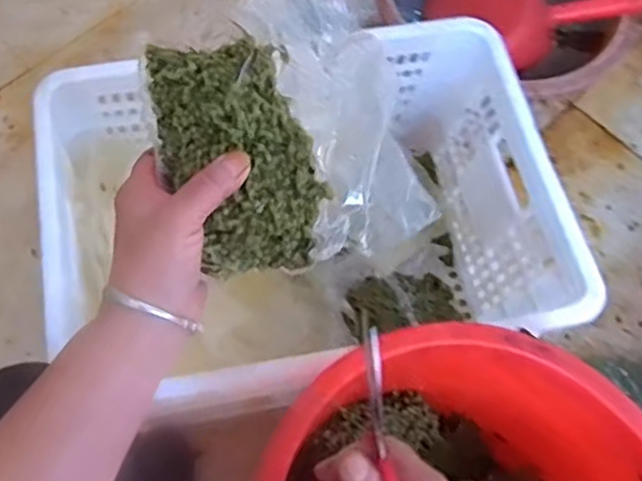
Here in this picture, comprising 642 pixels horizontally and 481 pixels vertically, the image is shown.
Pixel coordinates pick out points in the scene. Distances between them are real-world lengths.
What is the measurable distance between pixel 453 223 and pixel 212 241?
0.600 m

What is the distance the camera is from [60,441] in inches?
14.36

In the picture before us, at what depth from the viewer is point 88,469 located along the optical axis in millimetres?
372

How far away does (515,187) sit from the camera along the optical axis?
0.803m

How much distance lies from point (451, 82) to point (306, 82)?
1.650 feet

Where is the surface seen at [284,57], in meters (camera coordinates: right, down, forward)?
(-0.023, -0.114, 0.417)

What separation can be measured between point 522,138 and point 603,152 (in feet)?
1.319

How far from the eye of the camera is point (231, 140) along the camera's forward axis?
1.302 feet

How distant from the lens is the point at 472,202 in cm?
90.8

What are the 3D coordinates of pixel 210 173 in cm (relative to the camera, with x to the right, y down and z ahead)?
(-6.4, -3.9, 38.9)

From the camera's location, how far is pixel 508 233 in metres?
0.835

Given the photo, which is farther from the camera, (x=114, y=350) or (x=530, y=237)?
(x=530, y=237)

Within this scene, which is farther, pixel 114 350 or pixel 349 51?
pixel 349 51

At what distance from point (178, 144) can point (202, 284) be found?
8.5 cm

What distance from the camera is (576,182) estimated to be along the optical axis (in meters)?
1.093

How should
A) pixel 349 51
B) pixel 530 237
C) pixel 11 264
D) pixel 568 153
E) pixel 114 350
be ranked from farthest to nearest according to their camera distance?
pixel 568 153 > pixel 11 264 > pixel 530 237 > pixel 349 51 > pixel 114 350

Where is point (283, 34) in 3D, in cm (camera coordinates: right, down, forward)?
(-2.4, -12.8, 41.8)

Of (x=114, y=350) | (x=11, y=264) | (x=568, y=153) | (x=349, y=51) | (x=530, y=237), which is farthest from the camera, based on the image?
(x=568, y=153)

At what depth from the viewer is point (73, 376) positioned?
1.196 ft

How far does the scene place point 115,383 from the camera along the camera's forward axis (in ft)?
1.212

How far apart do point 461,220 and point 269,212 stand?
580 mm

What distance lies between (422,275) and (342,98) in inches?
21.07
